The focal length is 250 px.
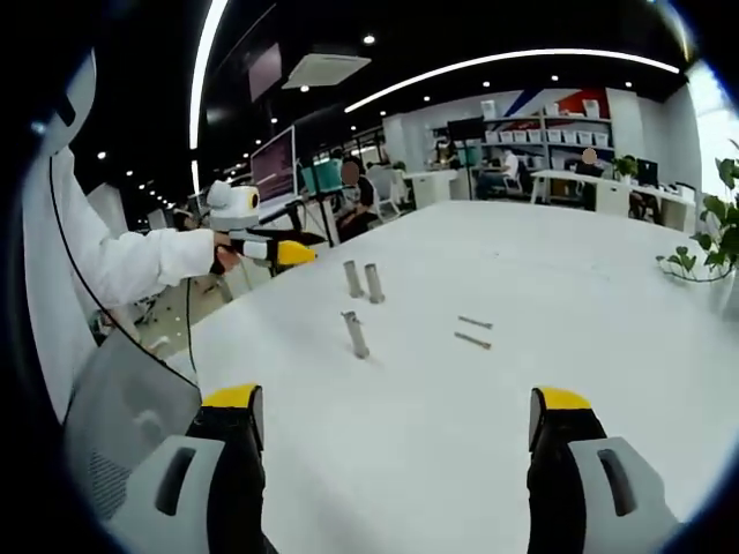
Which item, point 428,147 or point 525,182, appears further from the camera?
point 428,147

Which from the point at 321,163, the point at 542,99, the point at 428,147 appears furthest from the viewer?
the point at 428,147

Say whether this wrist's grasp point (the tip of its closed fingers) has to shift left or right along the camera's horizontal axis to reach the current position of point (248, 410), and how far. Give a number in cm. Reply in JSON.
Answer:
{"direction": "left", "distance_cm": 7.9}

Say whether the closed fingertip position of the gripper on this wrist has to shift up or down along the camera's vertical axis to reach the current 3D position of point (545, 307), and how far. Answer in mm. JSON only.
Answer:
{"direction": "up", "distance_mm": 26}

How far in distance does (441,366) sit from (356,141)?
6489 mm

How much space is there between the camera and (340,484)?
0.153m

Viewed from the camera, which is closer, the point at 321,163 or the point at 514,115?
the point at 321,163

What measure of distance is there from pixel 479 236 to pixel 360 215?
205.7 centimetres

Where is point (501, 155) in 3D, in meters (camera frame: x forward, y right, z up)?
(4.360, 2.515, 2.767)

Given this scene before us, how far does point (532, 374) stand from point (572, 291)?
0.654ft

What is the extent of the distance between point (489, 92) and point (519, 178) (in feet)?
8.124

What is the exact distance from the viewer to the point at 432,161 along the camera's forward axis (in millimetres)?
5321

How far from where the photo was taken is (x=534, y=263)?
42.6 cm

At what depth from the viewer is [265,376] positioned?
0.289 meters

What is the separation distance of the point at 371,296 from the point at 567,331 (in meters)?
0.309

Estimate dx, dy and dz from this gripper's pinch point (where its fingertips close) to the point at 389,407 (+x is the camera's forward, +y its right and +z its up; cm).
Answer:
(9.8, 0.0, -6.4)

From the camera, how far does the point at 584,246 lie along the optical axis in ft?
1.460

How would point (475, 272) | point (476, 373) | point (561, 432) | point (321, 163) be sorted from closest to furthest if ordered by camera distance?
1. point (561, 432)
2. point (476, 373)
3. point (475, 272)
4. point (321, 163)

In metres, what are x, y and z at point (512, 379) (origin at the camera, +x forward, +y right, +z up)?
(0.218, 0.132, -0.101)

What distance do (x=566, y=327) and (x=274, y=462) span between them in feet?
1.234

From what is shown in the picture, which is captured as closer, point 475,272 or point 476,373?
point 476,373

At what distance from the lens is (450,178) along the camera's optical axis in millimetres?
3527

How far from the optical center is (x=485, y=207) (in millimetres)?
919

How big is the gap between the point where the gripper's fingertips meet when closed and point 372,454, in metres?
0.105

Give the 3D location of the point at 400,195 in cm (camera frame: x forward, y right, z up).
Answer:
(349.4, 21.9, 130.3)

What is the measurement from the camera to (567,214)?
69.7 cm

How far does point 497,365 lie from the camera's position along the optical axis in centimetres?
24.1
